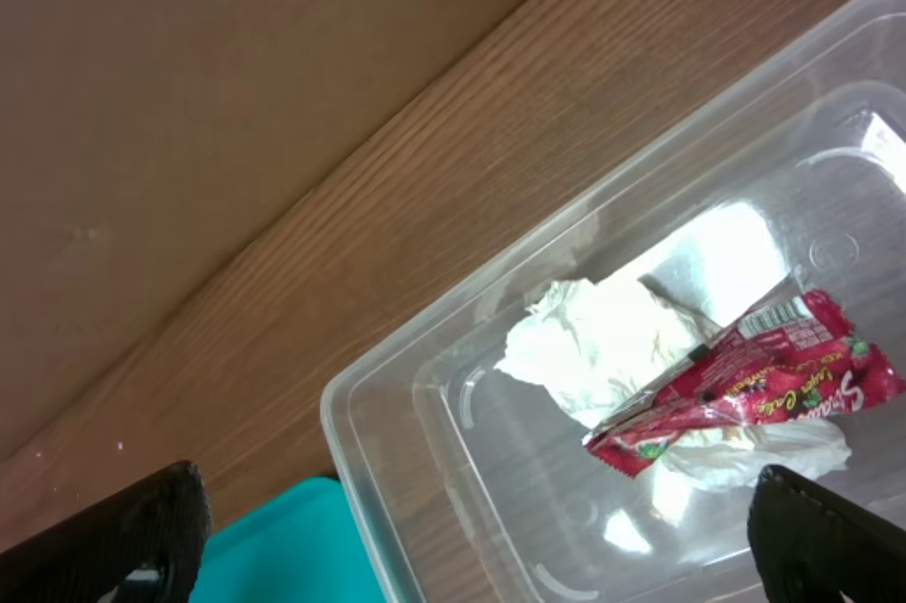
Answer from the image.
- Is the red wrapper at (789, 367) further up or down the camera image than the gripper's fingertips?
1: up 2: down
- 1
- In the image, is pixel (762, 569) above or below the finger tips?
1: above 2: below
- 2
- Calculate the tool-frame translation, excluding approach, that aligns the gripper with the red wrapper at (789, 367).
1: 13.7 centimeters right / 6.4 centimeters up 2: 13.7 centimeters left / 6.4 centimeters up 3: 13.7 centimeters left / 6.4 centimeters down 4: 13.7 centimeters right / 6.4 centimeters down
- 4
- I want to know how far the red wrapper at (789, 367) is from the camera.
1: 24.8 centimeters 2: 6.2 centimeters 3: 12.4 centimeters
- 1
